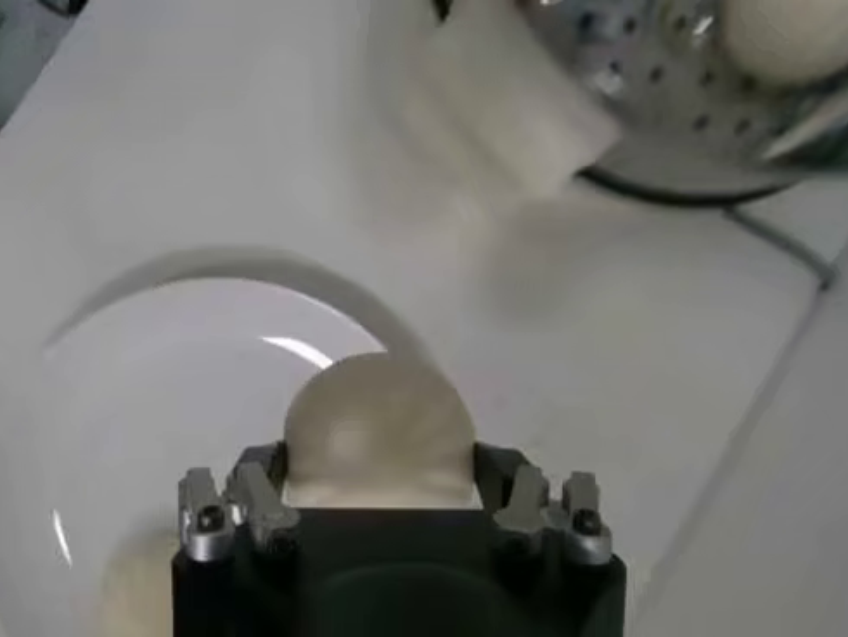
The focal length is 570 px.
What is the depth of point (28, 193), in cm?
38.4
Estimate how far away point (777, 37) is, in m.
0.276
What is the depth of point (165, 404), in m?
0.397
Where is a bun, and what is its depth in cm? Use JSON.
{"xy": [378, 430], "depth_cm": 21.8}
